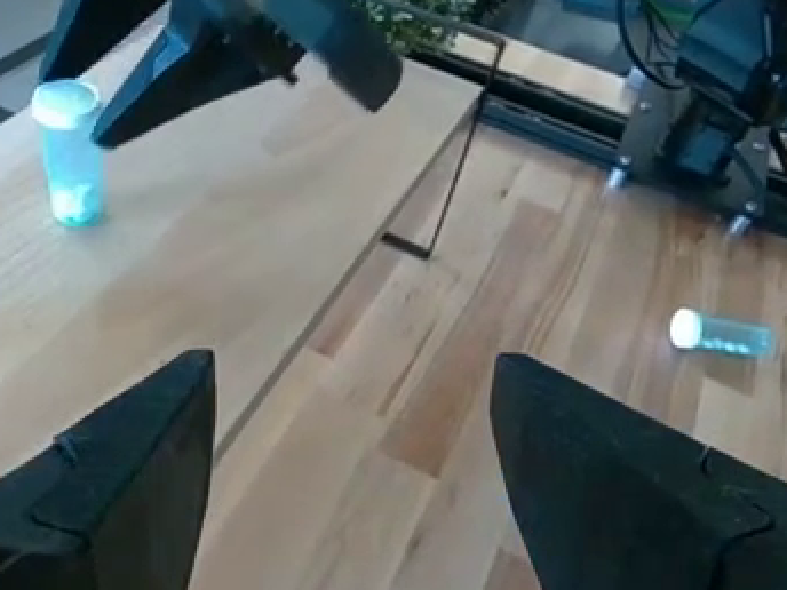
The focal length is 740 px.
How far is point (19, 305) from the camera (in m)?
0.298
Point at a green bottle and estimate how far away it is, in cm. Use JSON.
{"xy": [69, 152], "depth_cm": 30.9}
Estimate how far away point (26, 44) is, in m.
2.254
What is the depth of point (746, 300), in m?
0.569
